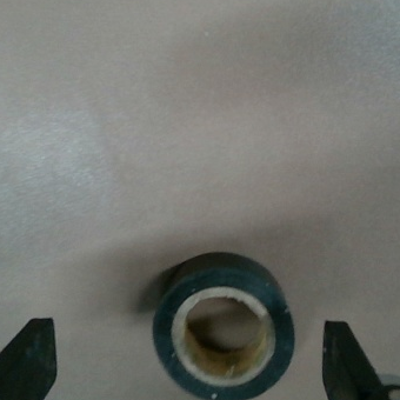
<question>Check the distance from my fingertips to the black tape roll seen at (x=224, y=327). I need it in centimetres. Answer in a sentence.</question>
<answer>The gap from the gripper tips to the black tape roll seen at (x=224, y=327) is around 1.9 cm.</answer>
